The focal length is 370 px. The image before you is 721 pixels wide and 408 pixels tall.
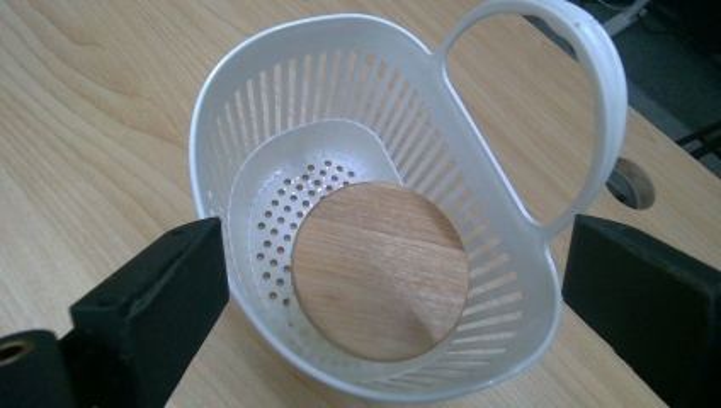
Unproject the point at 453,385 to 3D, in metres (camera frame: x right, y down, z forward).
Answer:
(0.029, 0.057, 0.116)

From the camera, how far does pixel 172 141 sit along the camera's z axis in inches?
9.20

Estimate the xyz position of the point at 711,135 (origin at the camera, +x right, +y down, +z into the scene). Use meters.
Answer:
(0.977, -0.191, 1.021)

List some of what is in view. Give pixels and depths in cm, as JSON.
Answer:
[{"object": "round wooden disc", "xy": [380, 269], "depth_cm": 13.5}, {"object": "white slotted basket", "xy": [281, 109], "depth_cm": 20.2}]

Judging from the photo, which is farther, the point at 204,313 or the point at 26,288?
the point at 26,288

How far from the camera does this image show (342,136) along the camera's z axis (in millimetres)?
239

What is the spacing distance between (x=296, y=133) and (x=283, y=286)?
0.298 feet

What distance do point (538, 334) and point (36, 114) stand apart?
29.2cm

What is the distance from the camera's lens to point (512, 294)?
0.158 m

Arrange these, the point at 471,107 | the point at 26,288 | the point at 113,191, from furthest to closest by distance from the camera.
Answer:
the point at 471,107 → the point at 113,191 → the point at 26,288

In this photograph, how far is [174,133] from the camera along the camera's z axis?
23.6 centimetres

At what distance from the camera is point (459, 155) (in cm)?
16.7

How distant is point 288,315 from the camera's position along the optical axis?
0.661 ft

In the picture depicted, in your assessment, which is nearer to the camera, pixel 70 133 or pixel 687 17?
pixel 70 133

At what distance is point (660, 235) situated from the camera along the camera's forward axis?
0.290 m

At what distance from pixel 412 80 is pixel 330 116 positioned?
0.061 m

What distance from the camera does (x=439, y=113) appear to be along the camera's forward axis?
173 mm

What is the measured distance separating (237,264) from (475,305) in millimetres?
122
